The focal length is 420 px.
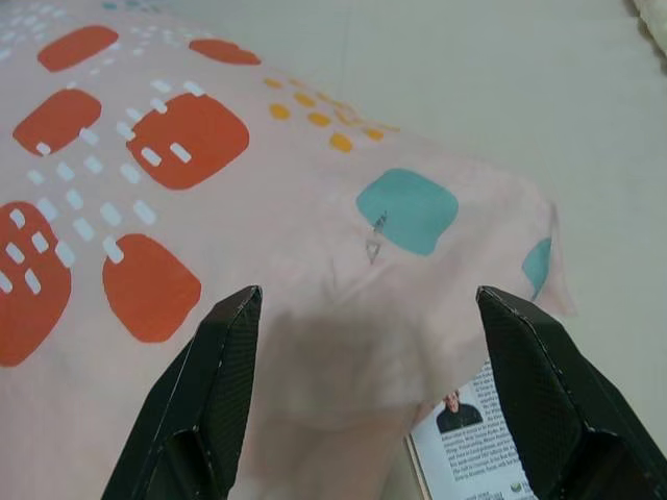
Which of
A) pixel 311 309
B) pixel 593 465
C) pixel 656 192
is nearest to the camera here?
pixel 593 465

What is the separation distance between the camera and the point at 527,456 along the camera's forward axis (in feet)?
0.28

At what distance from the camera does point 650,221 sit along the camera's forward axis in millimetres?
414

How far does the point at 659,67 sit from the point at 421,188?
1.496ft

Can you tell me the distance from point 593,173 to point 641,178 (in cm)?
4.4

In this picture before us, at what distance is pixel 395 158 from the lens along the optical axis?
0.23m

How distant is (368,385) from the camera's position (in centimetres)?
18.5

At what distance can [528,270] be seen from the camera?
217 millimetres

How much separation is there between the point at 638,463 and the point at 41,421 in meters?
0.23

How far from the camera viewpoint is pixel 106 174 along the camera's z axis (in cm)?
22.6

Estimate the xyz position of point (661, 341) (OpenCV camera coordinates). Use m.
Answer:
(0.274, 0.080, 0.347)

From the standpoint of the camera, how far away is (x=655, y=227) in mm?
410

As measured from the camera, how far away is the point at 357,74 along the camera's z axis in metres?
0.53

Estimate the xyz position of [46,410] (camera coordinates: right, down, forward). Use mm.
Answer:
(-131, 76, 191)

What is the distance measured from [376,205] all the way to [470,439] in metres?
0.18

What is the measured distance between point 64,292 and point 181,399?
0.543ft

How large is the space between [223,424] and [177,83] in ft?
0.77

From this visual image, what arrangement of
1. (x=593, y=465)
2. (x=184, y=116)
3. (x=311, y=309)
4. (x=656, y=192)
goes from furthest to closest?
(x=656, y=192), (x=184, y=116), (x=311, y=309), (x=593, y=465)

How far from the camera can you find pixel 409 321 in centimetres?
19.1

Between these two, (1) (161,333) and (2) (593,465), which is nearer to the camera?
(2) (593,465)

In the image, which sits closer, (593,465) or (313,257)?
(593,465)

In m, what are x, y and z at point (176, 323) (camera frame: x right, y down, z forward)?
(-0.069, 0.035, 0.185)

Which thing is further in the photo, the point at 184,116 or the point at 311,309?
the point at 184,116
